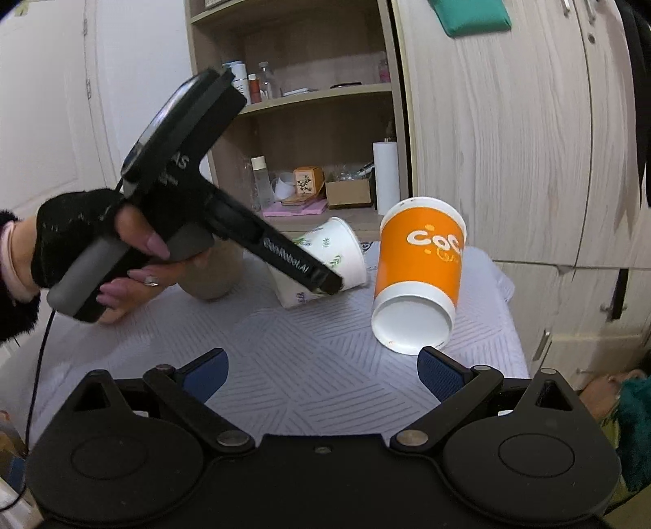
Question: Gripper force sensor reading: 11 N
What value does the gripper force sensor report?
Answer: 11 N

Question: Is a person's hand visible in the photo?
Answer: Yes, on the left.

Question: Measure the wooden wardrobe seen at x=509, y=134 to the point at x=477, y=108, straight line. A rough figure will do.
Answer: Roughly 77 millimeters.

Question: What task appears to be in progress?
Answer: Handling cups with hand-held grippers.

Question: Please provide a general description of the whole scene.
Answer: A table covered with a pale patterned cloth holds several objects, and a black gripper is in the foreground. A hand on the left holds another black device that extends over the table. Pale wood-grain cabinets and open shelves with assorted items stand in the background.

